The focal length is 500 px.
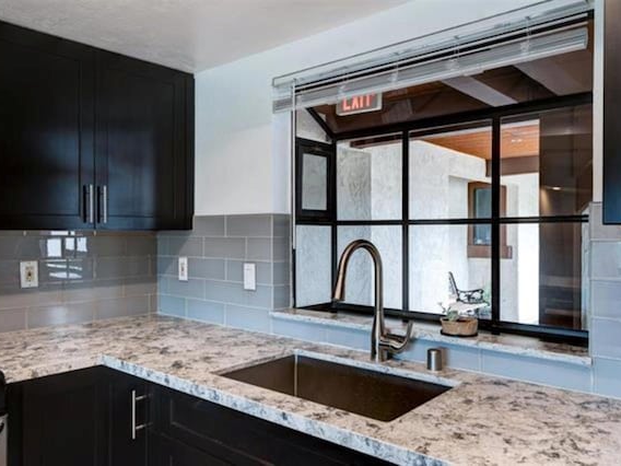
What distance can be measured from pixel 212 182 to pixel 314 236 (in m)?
0.57

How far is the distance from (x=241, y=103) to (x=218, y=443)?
1.48 meters

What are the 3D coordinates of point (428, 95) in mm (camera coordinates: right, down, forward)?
(472, -551, 2016)

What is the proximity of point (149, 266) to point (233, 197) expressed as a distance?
0.69 meters

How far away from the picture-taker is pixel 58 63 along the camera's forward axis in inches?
79.3

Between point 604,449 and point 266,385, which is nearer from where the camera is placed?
point 604,449

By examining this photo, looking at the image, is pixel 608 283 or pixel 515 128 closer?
pixel 608 283

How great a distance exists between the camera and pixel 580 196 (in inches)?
65.8

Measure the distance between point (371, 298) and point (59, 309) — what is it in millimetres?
1443

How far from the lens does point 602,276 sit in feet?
4.48

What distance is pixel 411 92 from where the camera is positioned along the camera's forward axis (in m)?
2.05

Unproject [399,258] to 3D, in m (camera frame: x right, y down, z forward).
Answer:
(0.37, 0.11, 2.11)

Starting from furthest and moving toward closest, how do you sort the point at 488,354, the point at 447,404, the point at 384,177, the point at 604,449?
the point at 384,177 > the point at 488,354 > the point at 447,404 > the point at 604,449

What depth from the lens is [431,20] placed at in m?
1.68

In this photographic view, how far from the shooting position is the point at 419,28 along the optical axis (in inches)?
67.3

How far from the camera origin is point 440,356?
163cm

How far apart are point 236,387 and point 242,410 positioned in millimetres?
90

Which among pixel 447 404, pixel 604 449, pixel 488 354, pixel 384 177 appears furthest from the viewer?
pixel 384 177

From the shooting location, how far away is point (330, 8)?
5.80ft

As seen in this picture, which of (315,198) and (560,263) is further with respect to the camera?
(315,198)

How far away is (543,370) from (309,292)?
1.05 metres

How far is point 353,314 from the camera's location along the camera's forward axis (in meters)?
2.13

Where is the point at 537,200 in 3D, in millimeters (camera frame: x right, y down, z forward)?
(787, -112, 1750)
